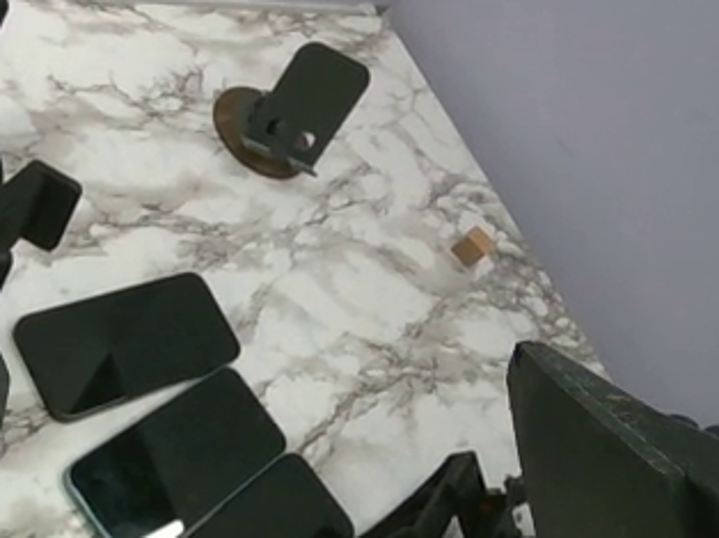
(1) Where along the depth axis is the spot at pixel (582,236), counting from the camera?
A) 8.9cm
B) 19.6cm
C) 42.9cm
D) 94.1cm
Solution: D)
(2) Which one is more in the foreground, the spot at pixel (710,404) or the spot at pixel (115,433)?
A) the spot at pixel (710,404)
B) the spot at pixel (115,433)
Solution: B)
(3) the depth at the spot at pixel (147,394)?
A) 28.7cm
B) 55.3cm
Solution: B)
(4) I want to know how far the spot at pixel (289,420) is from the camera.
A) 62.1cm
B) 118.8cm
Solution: A)
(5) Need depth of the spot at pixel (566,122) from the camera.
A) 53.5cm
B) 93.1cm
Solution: B)
